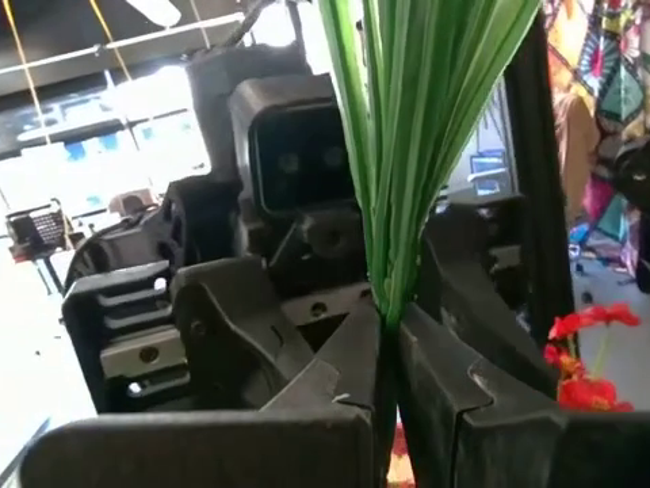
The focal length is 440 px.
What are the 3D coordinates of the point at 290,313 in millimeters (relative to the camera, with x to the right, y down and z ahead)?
(-12, 24, 151)

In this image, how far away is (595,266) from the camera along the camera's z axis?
2683 mm

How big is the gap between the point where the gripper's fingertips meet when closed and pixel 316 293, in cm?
5.4

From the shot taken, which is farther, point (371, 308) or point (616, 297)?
point (616, 297)

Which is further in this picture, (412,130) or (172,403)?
(172,403)

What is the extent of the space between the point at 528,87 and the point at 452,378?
34.1cm

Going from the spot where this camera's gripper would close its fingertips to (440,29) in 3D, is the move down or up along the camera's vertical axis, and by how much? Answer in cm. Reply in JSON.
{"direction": "up", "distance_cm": 6.3}

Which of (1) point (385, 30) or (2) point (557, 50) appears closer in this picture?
(1) point (385, 30)

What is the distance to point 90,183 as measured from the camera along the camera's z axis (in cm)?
427.2

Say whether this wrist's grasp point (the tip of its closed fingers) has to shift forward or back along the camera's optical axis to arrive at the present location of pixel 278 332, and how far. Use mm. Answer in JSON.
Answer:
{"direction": "forward", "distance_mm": 33}

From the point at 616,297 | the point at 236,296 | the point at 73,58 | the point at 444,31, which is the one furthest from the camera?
the point at 73,58

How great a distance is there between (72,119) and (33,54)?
24.60 inches

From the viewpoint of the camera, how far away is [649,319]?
205.5 centimetres

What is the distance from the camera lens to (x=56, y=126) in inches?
166.42

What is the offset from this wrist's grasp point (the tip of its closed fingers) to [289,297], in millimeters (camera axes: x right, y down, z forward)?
(-28, -1, 49)

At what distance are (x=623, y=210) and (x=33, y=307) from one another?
5.172 meters

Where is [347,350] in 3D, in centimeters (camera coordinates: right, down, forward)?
(0.4, 1.9, 7.7)

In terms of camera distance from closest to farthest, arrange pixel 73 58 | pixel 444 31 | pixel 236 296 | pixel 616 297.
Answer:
pixel 444 31 → pixel 236 296 → pixel 616 297 → pixel 73 58

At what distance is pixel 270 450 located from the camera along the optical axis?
3.5 centimetres

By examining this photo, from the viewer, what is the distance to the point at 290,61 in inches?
8.63

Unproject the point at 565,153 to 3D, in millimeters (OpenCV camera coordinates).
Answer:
(1296, -485, 2293)

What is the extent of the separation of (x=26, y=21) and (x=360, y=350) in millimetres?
5162

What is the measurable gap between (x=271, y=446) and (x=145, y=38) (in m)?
4.801

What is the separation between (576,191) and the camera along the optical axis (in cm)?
238.3

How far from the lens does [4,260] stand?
14.506 feet

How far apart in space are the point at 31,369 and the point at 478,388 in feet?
13.580

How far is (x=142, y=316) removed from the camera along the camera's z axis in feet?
0.537
